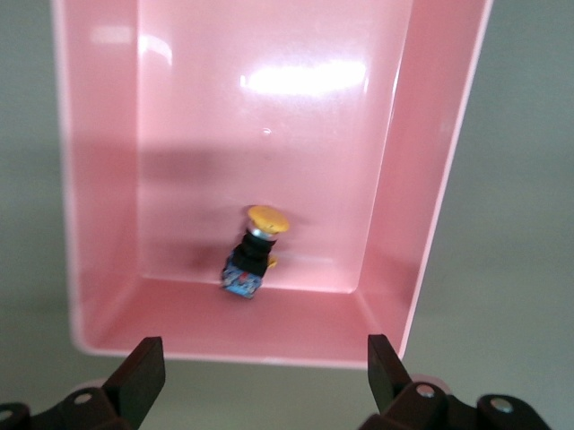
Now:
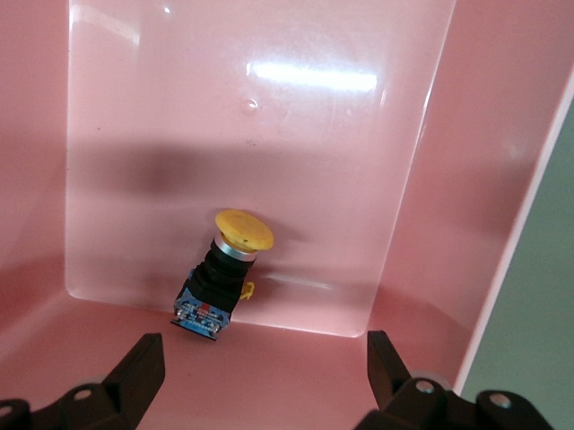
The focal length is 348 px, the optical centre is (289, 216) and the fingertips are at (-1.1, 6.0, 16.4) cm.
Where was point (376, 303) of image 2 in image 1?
[363, 266]
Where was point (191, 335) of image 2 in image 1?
[235, 296]
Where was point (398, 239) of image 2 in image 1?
[376, 217]
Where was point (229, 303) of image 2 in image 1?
[261, 271]
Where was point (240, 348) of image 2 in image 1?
[269, 304]
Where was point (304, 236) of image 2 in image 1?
[309, 221]
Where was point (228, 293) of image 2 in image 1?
[260, 263]
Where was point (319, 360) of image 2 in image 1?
[326, 309]
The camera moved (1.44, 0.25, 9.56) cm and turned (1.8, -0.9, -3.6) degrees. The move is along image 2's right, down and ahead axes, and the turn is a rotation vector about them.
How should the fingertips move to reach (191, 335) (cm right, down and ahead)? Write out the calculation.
In image 1: (235, 296)
Lens distortion: small
With the camera's turn undone = (235, 296) rotated by (-1.8, 0.9, 3.6) degrees = (235, 304)
Disparity in x = 235 − 191 = 44 px
Pixels from centre = 235 − 289 = -54 px
Depth = (focal length × move right − pixels from centre × move ahead) / disparity = (348 × 1.44 − (-54) × 9.56) / 44 = (501.12 − (-516.24)) / 44 = 1017.36 / 44 = 23.1 cm
Right of the camera = (x − centre x) × depth / focal length = (191 − 289) × 23.1 / 348 = -6.5 cm
Down from the camera = (y − centre y) × depth / focal length = (335 − 216) × 23.1 / 348 = 7.9 cm
Offset = (right, down, depth) − fingertips = (-6.5, 7.9, 23.1) − (-1.1, 6.0, 16.4) = (-5.4, 1.9, 6.7) cm
If I closed now, would that point be between the fingertips? no
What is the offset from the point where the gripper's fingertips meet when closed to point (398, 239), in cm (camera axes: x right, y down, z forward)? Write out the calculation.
In image 1: (376, 217)
Lens distortion: small
With the camera's turn undone = (376, 217) rotated by (-1.8, 0.9, 3.6) degrees = (381, 234)
Disparity in x = 381 − 398 = -17 px
Pixels from centre = 381 − 289 = 92 px
Depth = (focal length × move right − pixels from centre × move ahead) / disparity = (348 × 1.44 − 92 × 9.56) / (-17) = (501.12 − 879.52) / (-17) = -378.4 / (-17) = 22.3 cm
Right of the camera = (x − centre x) × depth / focal length = (398 − 289) × 22.3 / 348 = 7.0 cm
Down from the camera = (y − centre y) × depth / focal length = (239 − 216) × 22.3 / 348 = 1.5 cm
Offset = (right, down, depth) − fingertips = (7.0, 1.5, 22.3) − (-1.1, 6.0, 16.4) = (8.1, -4.5, 5.9) cm
If I closed now, would that point be between the fingertips? no
